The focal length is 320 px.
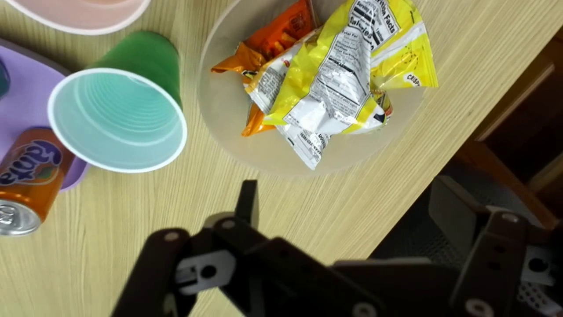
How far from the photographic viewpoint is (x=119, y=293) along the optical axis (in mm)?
618

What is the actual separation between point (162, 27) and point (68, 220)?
1.113 ft

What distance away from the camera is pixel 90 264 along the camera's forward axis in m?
0.551

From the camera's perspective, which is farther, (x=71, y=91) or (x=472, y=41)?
(x=472, y=41)

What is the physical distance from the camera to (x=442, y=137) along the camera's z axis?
1.437 feet

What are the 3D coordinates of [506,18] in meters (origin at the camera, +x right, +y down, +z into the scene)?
(0.234, -0.147, 0.339)

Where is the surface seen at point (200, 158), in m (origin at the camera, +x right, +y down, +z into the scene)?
(-0.109, 0.000, 0.422)

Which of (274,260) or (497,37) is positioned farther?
(497,37)

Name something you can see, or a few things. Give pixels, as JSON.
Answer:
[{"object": "crumpled snack bag", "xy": [327, 84]}]

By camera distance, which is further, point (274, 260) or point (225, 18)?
point (225, 18)

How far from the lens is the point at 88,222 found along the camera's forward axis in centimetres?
48.2

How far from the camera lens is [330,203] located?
0.504 meters

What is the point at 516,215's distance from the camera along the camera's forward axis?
0.118 metres

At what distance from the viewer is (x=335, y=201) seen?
0.502 m

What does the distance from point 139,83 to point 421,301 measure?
31.6 centimetres

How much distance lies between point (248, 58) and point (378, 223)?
1.267 ft

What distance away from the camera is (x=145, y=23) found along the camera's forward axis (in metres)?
0.307

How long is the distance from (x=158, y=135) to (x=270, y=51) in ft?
0.407
